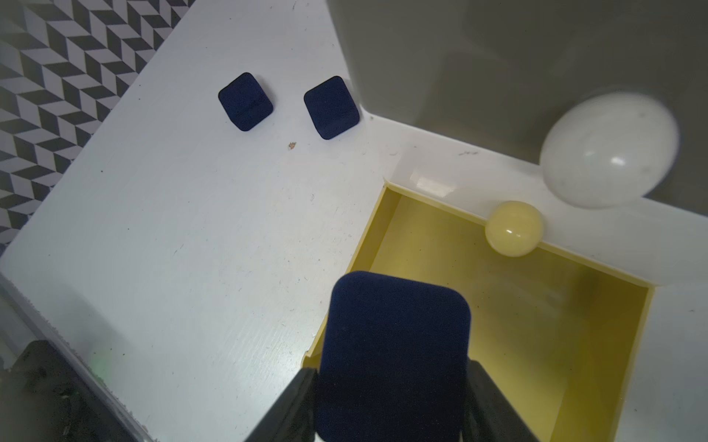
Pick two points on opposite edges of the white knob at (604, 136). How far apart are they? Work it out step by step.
Physical size: about 2.9 cm
Edges: (589, 99), (630, 201)
Size in the image = sqrt((630 - 589)^2 + (201 - 99)^2) = 110 px
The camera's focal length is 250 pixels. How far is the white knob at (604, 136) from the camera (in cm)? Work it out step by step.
Distance = focal length * physical size / size in the image = 250 * 2.9 / 110 = 6.6 cm
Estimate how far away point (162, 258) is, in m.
0.30
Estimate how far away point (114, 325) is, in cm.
29.1
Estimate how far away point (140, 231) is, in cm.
32.1
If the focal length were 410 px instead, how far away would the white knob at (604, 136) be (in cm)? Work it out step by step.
Distance = focal length * physical size / size in the image = 410 * 2.9 / 110 = 10.8 cm
